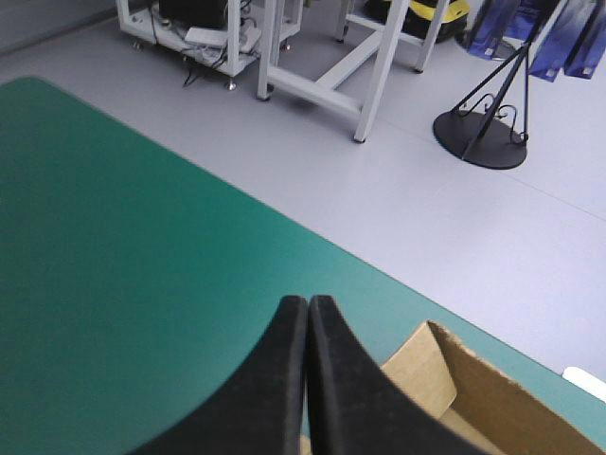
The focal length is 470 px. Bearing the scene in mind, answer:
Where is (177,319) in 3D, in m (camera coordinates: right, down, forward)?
(-0.160, 0.147, 0.605)

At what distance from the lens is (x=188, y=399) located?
0.539 meters

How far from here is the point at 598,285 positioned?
177.6cm

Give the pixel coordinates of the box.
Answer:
(459, 379)

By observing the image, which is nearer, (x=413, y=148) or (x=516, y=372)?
(x=516, y=372)

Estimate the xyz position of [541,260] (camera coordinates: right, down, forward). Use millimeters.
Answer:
(922, 211, 1820)

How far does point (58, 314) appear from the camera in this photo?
0.585m

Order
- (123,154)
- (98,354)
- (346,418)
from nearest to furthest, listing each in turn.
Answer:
(346,418), (98,354), (123,154)

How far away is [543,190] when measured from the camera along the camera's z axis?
7.029 ft

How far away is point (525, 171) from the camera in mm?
2224

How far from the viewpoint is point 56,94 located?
89.2 centimetres

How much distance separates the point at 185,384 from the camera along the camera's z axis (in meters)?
0.550

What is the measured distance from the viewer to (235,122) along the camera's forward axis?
2.145 metres

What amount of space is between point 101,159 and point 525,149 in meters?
2.118

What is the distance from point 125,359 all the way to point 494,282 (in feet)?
4.789

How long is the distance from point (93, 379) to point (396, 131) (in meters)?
1.965

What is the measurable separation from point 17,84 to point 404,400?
1023 millimetres

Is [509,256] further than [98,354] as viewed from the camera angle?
Yes
